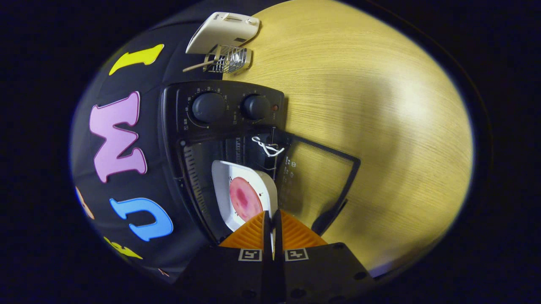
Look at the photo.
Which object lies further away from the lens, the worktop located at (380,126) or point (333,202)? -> Point (333,202)
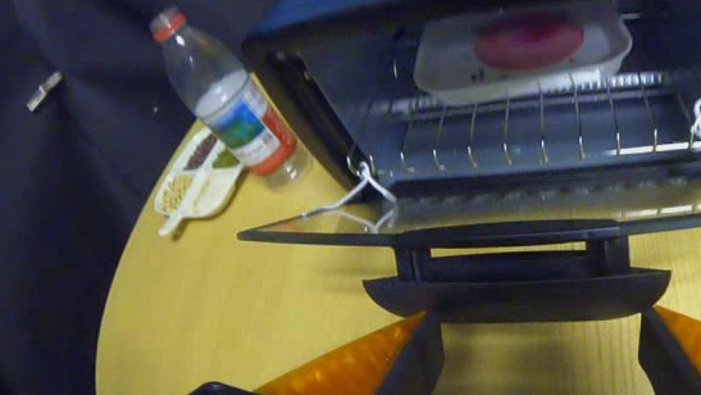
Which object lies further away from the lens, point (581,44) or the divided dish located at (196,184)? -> The divided dish located at (196,184)
